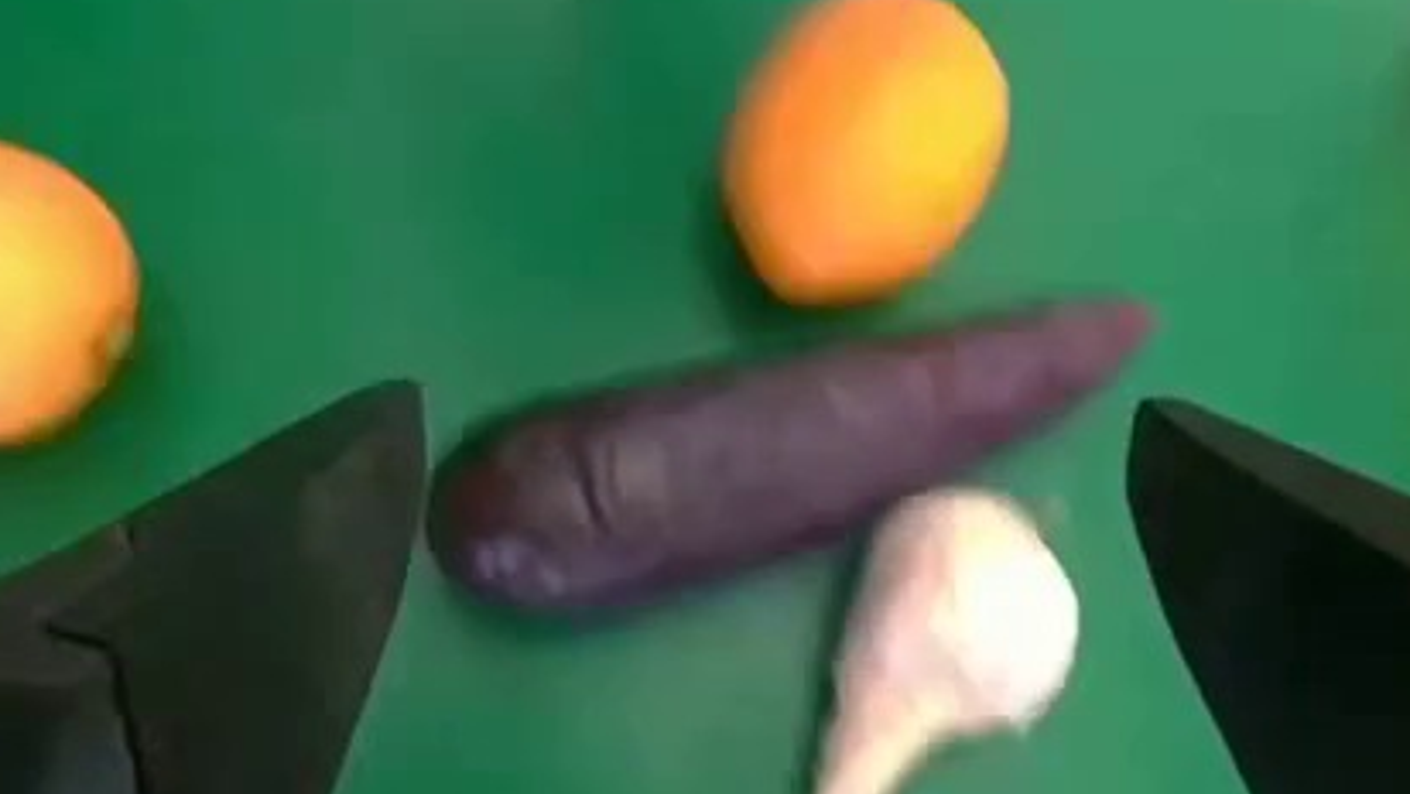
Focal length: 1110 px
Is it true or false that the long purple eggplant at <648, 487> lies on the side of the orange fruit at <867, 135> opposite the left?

false

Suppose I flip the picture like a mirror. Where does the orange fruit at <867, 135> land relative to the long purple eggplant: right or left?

left

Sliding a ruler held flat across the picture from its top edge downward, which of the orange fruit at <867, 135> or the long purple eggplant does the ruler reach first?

the orange fruit

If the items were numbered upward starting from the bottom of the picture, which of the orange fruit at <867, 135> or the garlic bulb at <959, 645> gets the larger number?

the orange fruit

